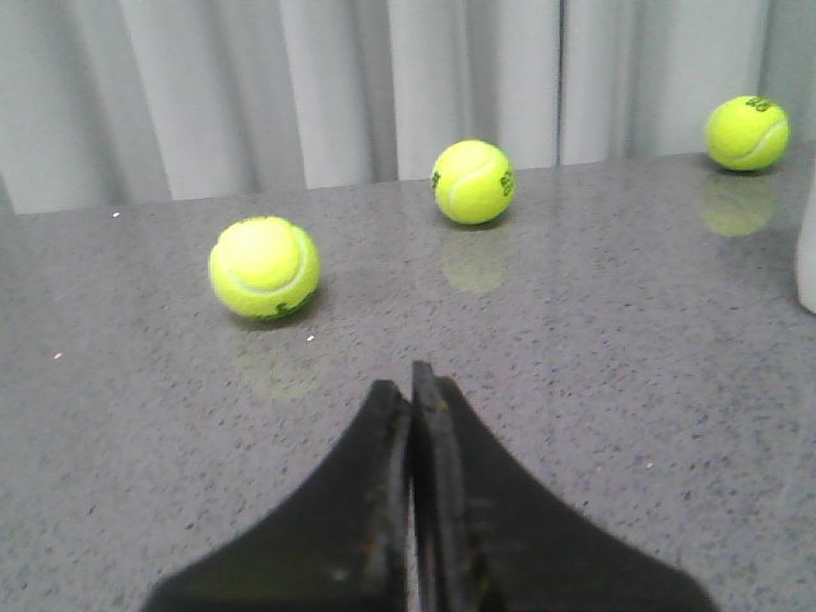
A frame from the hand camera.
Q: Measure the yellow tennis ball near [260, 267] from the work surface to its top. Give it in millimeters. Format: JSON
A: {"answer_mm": 64}
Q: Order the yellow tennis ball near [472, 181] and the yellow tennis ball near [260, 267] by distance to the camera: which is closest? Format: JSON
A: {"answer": "yellow tennis ball near [260, 267]"}
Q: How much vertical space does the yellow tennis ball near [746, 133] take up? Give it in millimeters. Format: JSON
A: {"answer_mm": 59}
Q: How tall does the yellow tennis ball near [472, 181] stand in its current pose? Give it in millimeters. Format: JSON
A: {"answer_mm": 63}
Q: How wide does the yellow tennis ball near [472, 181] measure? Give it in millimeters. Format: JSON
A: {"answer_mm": 65}
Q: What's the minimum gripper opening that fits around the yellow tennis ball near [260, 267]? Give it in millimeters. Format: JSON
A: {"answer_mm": 69}
